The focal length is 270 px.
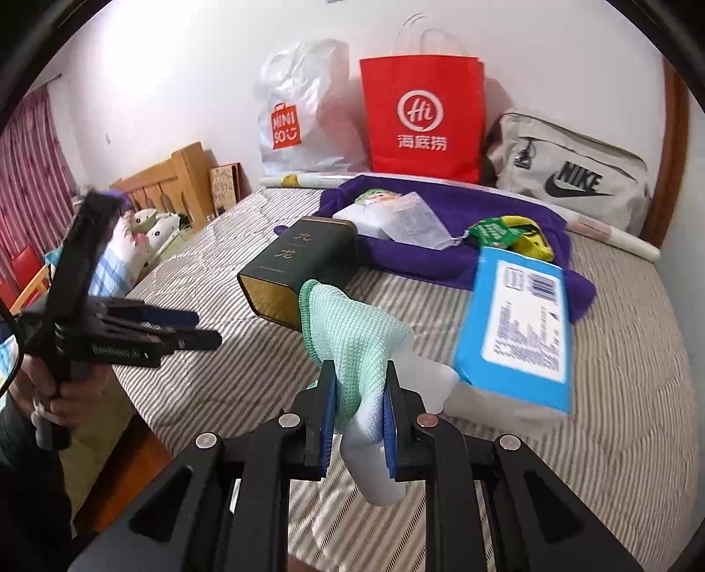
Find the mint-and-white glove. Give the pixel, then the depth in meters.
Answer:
(353,335), 0.131 meters

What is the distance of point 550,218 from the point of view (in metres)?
0.329

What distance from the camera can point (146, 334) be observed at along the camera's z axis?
0.471 feet

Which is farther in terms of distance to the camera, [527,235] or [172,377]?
[527,235]

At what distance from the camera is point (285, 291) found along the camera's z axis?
0.755 feet

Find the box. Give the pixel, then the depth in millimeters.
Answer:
[300, 260], 249 millimeters

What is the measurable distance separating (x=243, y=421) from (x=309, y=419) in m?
0.163

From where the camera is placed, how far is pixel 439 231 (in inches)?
13.32

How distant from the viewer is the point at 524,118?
0.342m

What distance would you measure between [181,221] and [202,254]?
35.59 inches

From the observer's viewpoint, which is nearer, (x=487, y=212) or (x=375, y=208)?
(x=375, y=208)

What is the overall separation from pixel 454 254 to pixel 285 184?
0.445 meters

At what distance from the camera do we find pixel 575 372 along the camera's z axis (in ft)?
0.634

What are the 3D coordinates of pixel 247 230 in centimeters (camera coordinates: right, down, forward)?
(-20.1, -12.6, 45.3)

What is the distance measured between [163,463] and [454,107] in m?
1.339

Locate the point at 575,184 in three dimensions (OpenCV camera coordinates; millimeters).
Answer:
(378, -201, 327)

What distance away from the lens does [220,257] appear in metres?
0.398

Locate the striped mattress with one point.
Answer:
(617, 396)

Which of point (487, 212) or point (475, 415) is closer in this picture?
point (475, 415)

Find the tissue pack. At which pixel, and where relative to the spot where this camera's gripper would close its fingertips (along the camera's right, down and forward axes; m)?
(520, 326), offset (0.116, -0.017, 0.042)

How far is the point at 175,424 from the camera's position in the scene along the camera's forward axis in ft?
0.649
